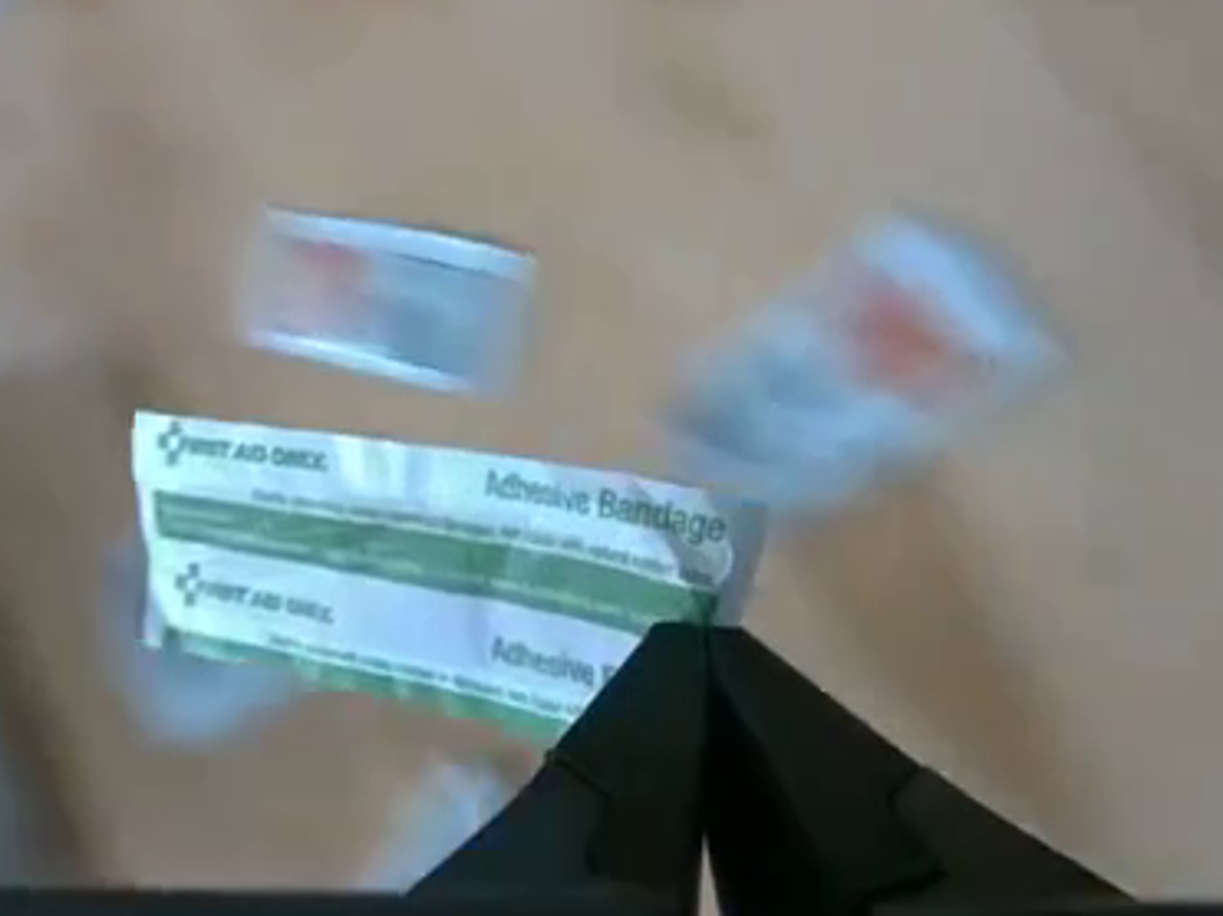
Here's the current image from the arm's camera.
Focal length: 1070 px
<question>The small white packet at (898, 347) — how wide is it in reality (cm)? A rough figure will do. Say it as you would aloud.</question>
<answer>Four centimetres.</answer>
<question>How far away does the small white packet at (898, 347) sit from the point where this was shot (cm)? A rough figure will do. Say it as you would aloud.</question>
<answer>Eighteen centimetres.</answer>
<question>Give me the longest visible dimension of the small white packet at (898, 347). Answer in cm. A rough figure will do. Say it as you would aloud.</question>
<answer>Six centimetres.</answer>
